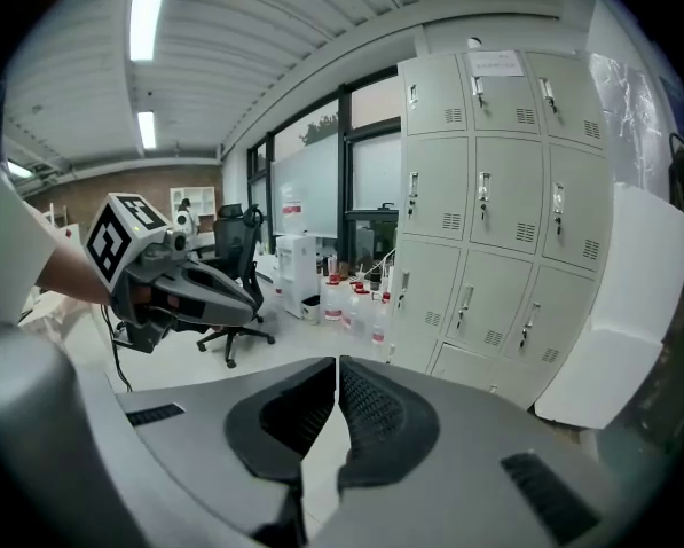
Query: What depth does the camera see pixel [354, 198] at?
A) 0.97 m B) 3.60 m C) 1.87 m
Result: C
Query: What depth does the camera see pixel [489, 315] at?
A) 0.62 m B) 0.96 m
Result: A
Query: Which one's further back, pixel [236, 335] or pixel [369, 258]?
A) pixel [236, 335] B) pixel [369, 258]
Result: B
Query: From this vantage point, how far off is pixel [233, 137]?
A) 11.68 m B) 7.22 m C) 2.75 m D) 4.46 m
Result: C
Query: I wonder if pixel [237, 334] is further away from the camera than pixel [197, 345].
A) Yes B) No
Result: A
Query: For the log: distance between pixel [237, 334] and pixel [197, 345]?
A) 0.58 m B) 0.40 m
Result: B
